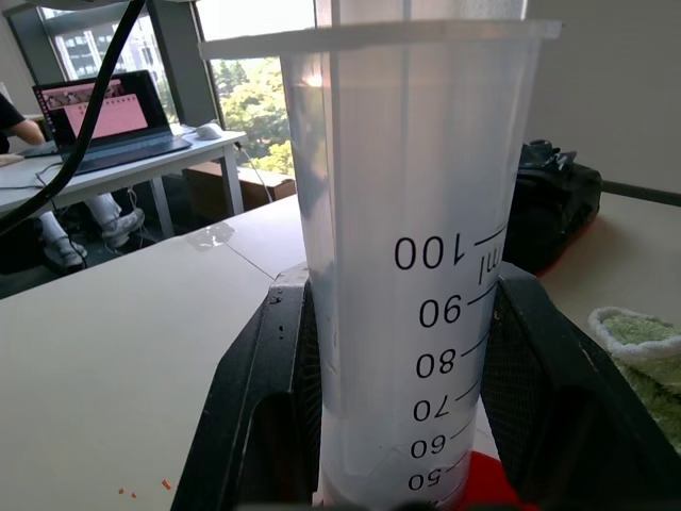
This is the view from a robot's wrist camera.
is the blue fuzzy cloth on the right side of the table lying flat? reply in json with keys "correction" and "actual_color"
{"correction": "the fuzzy cloth on the right isn't blue, and it looks bunched up rather than flat", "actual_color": "green with a white edge"}
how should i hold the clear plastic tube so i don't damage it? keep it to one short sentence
grip it gently around the sides so the plastic doesn't get squashed.
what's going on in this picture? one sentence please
a black gripper is holding a clear plastic tube with volume markings over a white table, with a laptop and part of someone at another desk by the windows.
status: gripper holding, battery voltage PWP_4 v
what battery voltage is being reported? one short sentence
the battery voltage is PWP_4 v.
distance from camera to point 354,356?
7.3 cm
Camera-to-marked barrel located at 409,267 range?
6.3 cm
